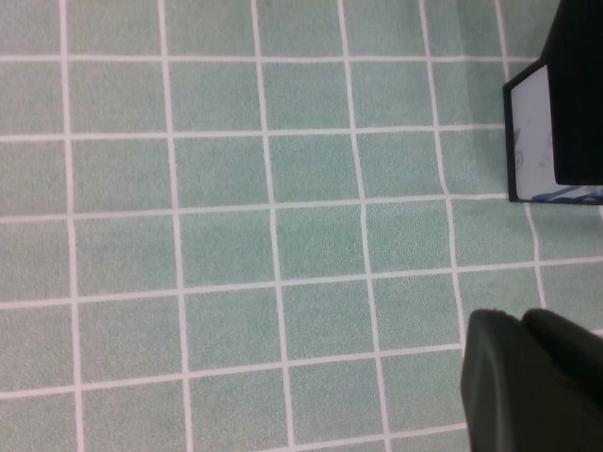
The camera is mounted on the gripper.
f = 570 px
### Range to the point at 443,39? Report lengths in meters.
0.311 m

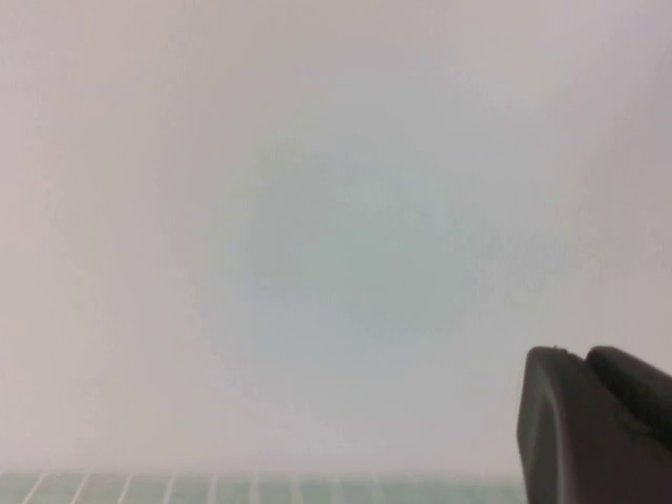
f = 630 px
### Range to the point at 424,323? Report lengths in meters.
0.665 m

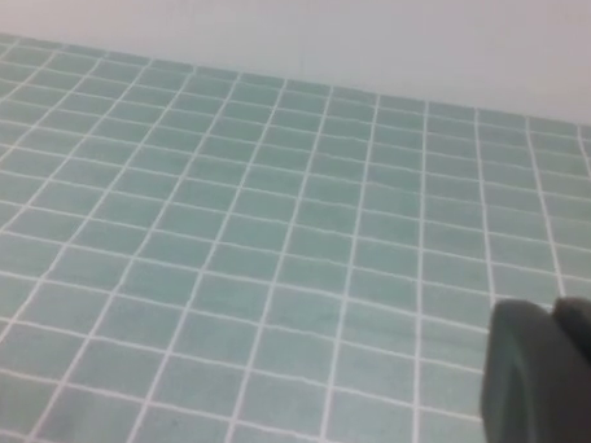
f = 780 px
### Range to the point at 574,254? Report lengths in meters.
0.623 m

